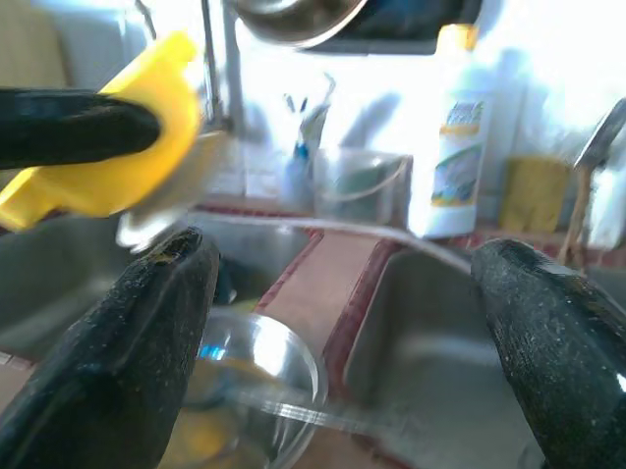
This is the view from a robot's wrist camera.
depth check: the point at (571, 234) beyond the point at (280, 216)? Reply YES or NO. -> NO
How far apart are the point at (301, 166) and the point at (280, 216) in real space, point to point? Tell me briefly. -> Looks like 0.074 m.
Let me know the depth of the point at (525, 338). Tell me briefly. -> Estimated at 0.077 m.
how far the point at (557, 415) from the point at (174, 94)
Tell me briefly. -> roughly 0.177 m
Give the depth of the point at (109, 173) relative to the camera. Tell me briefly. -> Approximately 0.161 m.
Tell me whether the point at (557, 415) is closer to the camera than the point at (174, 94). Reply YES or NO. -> YES
